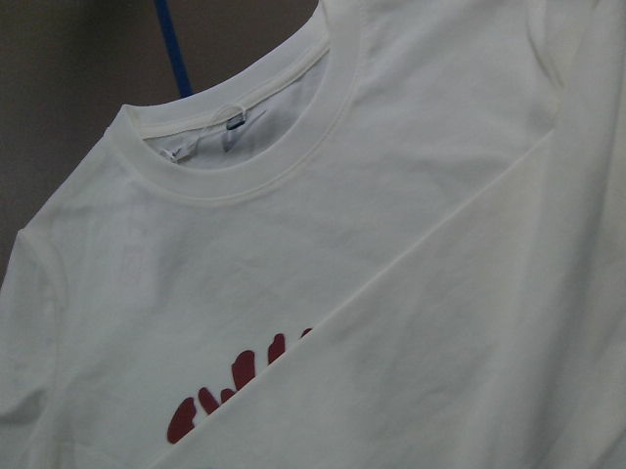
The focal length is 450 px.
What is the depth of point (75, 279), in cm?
33.9
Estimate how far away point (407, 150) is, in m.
0.267
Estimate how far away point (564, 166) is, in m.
0.237
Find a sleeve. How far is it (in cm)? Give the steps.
Pixel: (29, 302)
Endpoints: (29, 234), (29, 447)
Apparent size = 447 - 234 = 213 px
Physical size ≈ 16.2 cm
Depth = focal length * physical size / apparent size = 450 * 16.2 / 213 = 34.2 cm
